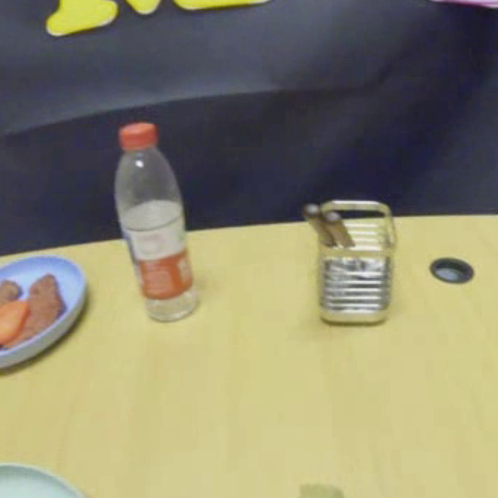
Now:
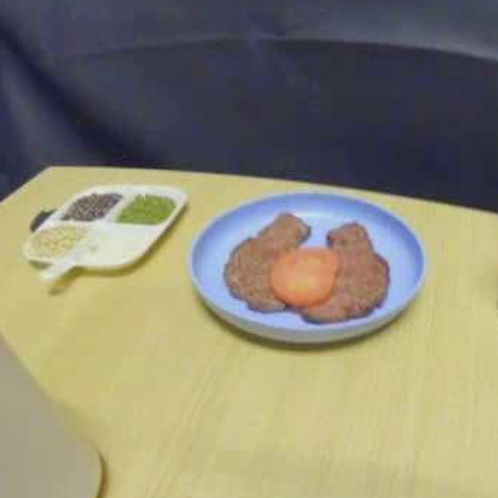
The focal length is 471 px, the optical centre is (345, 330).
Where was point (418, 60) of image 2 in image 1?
[91, 125]
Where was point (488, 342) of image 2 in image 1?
[129, 338]
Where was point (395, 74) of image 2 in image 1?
[78, 142]
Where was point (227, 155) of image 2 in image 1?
out of view
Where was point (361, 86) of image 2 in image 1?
[57, 159]
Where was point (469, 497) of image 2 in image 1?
[95, 449]
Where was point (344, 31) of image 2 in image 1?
[34, 118]
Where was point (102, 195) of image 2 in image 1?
out of view
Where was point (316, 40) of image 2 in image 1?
[17, 131]
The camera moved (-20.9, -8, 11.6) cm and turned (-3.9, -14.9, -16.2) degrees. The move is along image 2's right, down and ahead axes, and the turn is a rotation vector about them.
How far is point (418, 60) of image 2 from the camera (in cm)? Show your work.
Same point in image 1: (91, 125)
Lens distortion: too large to triangulate
Depth by eye ≈ 50.5 cm
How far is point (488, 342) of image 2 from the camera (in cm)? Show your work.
Same point in image 1: (129, 338)
Lens distortion: too large to triangulate
Depth by eye ≈ 37.6 cm
